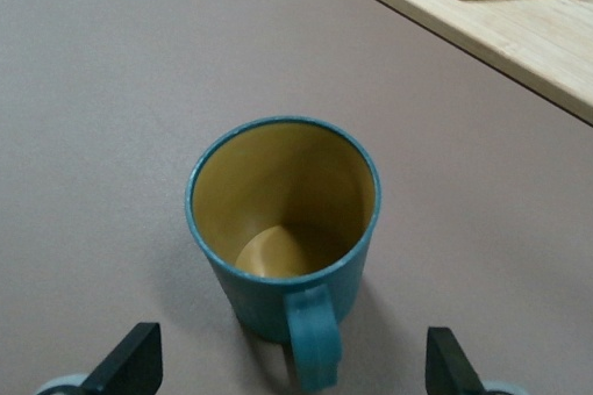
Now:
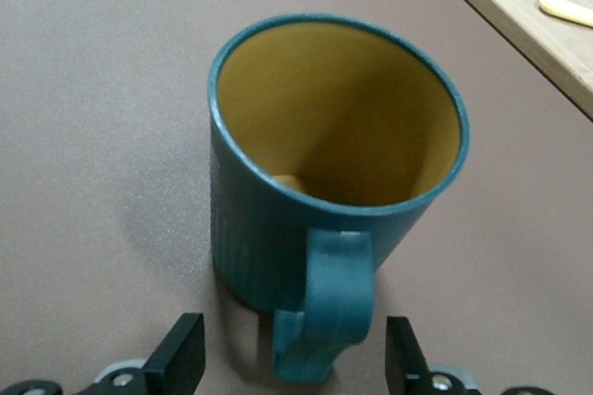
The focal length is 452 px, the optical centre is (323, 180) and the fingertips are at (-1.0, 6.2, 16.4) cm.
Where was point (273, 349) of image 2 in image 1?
[296, 371]
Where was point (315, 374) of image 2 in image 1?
[328, 383]
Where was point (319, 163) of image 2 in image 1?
[295, 210]
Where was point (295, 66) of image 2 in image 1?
[248, 159]
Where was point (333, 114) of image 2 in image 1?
[289, 177]
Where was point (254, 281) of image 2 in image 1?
[266, 326]
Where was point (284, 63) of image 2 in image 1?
[238, 161]
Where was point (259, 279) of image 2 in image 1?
[269, 325]
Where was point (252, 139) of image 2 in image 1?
[238, 212]
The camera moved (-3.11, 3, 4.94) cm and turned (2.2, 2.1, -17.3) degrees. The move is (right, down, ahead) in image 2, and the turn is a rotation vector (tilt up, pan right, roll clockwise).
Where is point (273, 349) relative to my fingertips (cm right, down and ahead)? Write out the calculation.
Match in image 1: (296, 371)
Lens distortion: small
With the camera's turn undone = (296, 371) rotated by (-2.2, -2.1, 17.3) degrees = (219, 373)
Shift in x = 219 − 273 = -54 px
Pixels from centre = 219 − 323 = -104 px
Depth = (focal length × move right − pixels from centre × move ahead) ÷ shift = (452 × (-3.11) − (-104) × 4.94) ÷ (-54) = (-1405.72 − (-513.76)) ÷ (-54) = -891.96 ÷ (-54) = 16.5 cm
Right of the camera = (x − centre x) × depth ÷ focal length = (273 − 323) × 16.5 ÷ 452 = -1.8 cm
Down from the camera = (y − centre y) × depth ÷ focal length = (349 − 180) × 16.5 ÷ 452 = 6.2 cm
Offset = (right, down, depth) − fingertips = (-1.8, 6.2, 16.5) − (-1.0, 6.2, 16.4) = (-0.8, 0.0, 0.1) cm
Between the fingers? yes
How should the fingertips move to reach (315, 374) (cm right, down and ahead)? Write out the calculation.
Match in image 1: (328, 383)
Lens distortion: small
With the camera's turn undone = (328, 383) rotated by (-2.2, -2.1, 17.3) degrees = (247, 394)
Shift in x = 247 − 315 = -68 px
Pixels from centre = 247 − 323 = -76 px
Depth = (focal length × move right − pixels from centre × move ahead) ÷ shift = (452 × (-3.11) − (-76) × 4.94) ÷ (-68) = (-1405.72 − (-375.44)) ÷ (-68) = -1030.28 ÷ (-68) = 15.2 cm
Right of the camera = (x − centre x) × depth ÷ focal length = (315 − 323) × 15.2 ÷ 452 = -0.3 cm
Down from the camera = (y − centre y) × depth ÷ focal length = (374 − 180) × 15.2 ÷ 452 = 6.5 cm
Offset = (right, down, depth) − fingertips = (-0.3, 6.5, 15.2) − (-1.0, 6.2, 16.4) = (0.7, 0.3, -1.2) cm
Between the fingers? yes
